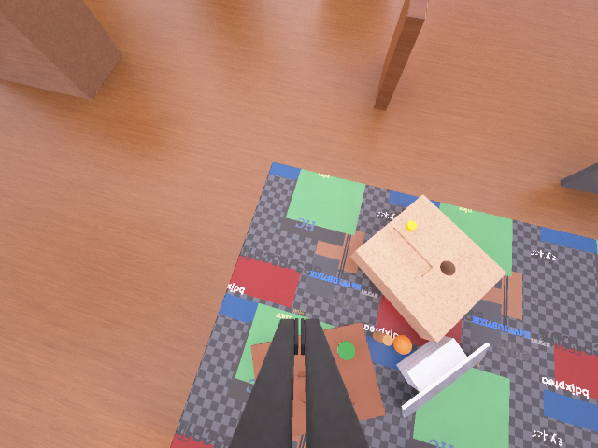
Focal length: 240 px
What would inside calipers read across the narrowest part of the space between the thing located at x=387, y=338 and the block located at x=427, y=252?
2 inches

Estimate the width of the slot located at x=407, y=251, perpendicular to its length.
1 inch

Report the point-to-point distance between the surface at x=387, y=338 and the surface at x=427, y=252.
7 inches

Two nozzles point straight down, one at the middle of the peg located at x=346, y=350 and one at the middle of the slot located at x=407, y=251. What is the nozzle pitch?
8 inches

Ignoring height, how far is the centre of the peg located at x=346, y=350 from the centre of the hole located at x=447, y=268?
9 inches

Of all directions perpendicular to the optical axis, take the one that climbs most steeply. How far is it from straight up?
72°

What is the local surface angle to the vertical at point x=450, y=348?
89°

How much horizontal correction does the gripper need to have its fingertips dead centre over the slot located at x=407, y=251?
9 inches

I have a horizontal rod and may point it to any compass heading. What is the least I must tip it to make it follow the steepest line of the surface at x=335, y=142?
0°

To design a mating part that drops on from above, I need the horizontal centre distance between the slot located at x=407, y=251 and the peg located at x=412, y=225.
2 inches

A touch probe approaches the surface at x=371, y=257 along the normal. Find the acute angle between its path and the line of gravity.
0°

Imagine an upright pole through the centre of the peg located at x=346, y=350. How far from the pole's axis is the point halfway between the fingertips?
4 inches

